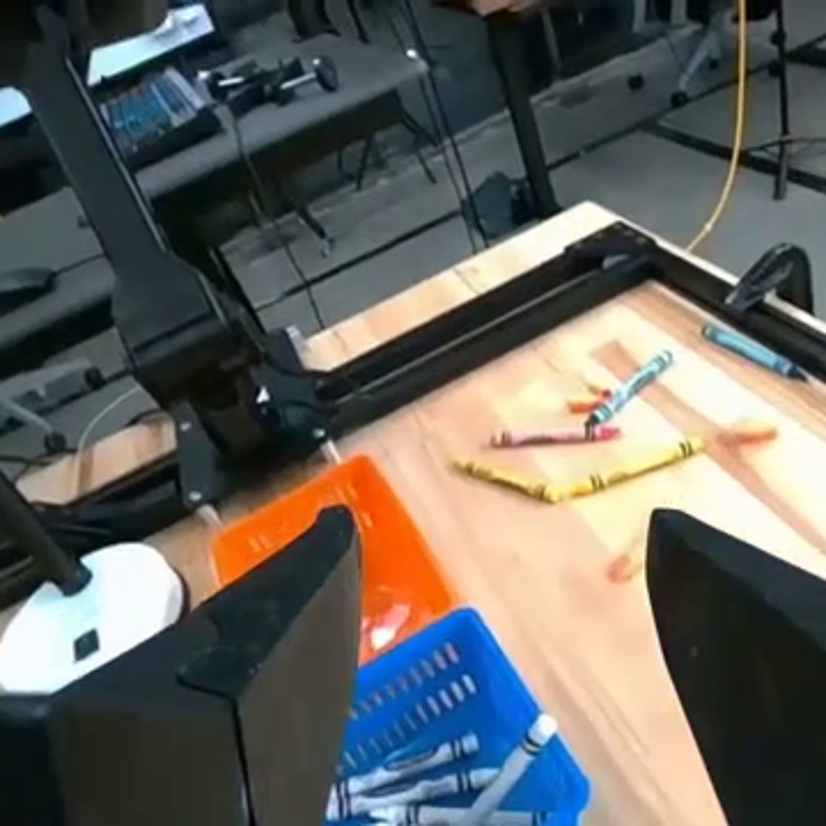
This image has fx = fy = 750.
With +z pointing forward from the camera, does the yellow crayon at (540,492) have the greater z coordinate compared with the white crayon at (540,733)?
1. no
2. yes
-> 2
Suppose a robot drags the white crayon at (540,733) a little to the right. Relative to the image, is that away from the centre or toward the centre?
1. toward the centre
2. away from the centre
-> 2
